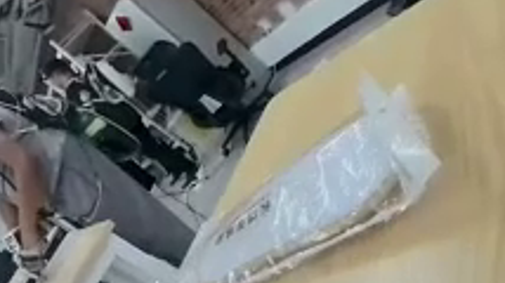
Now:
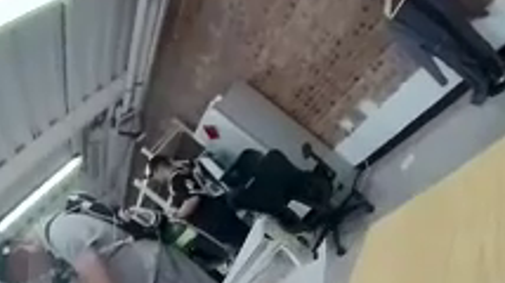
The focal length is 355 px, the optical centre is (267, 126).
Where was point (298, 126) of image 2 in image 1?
[215, 22]
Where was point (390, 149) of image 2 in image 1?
[304, 53]
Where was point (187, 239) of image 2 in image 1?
[96, 129]
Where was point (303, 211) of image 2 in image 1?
[214, 106]
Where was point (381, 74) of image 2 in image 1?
out of view
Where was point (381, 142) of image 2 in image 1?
[296, 45]
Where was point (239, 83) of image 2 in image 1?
out of view
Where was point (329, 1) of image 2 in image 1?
out of view
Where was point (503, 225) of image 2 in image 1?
[390, 82]
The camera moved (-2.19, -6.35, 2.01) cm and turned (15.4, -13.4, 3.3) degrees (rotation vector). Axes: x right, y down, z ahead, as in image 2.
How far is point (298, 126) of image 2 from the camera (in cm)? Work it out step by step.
In image 1: (215, 22)
Lens distortion: small
Without the rotation = (215, 22) rotated by (-15.4, 13.4, -3.3) degrees = (296, 122)
Parallax in y = 122 - 126 = -4 px, too small to triangulate
Depth by eye: about 350.3 cm
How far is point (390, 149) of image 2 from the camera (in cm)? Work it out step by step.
In image 1: (304, 53)
Lens distortion: small
Without the rotation = (304, 53) rotated by (-15.4, 13.4, -3.3) degrees = (389, 144)
Parallax in y = 144 - 149 = -5 px, too small to triangulate
Depth by eye: about 319.8 cm
